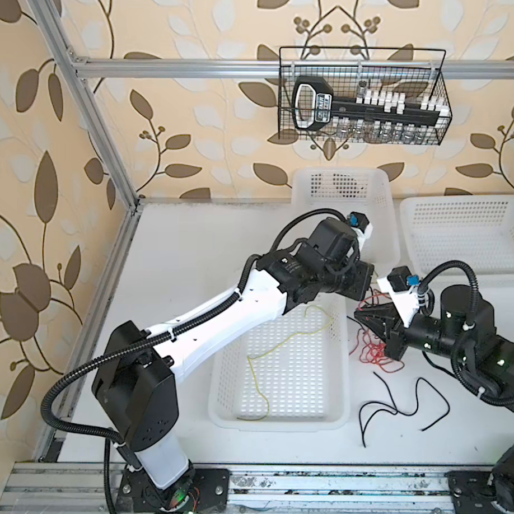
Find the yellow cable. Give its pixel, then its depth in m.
(321, 329), 0.949 m
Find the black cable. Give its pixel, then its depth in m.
(369, 408), 0.840 m
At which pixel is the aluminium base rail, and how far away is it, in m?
(386, 493), 0.762 m
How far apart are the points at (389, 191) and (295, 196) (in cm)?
25.3
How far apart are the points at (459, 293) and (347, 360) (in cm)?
29.7
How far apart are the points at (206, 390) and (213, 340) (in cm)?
34.3
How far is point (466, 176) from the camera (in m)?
1.190
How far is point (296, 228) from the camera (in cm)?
74.8
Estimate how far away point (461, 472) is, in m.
0.784
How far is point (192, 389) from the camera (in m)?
0.758
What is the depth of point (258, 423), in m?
0.839
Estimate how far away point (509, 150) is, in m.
1.113
